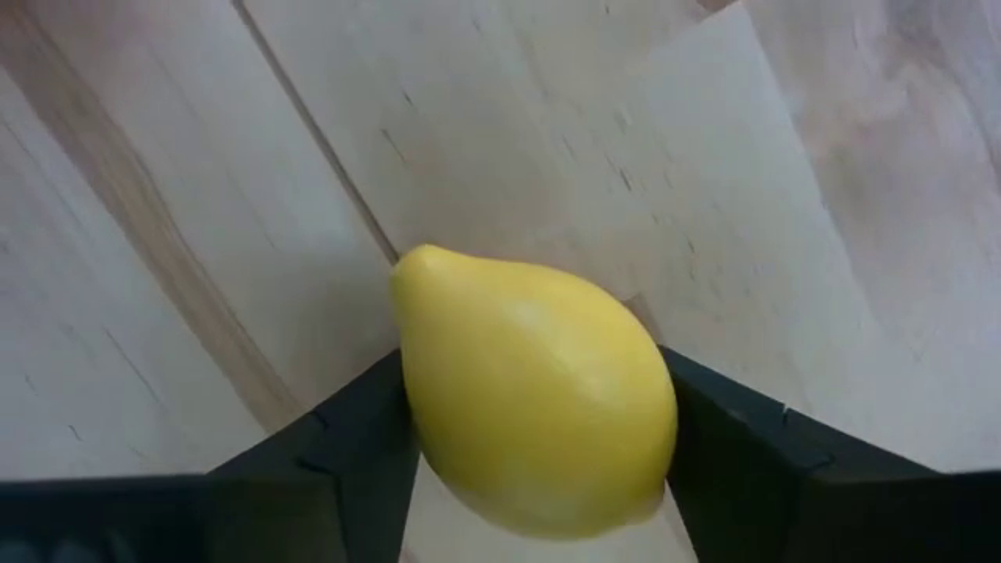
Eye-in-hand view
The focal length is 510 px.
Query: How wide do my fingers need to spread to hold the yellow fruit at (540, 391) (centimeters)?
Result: around 4.5cm
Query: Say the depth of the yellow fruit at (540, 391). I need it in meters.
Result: around 0.075m
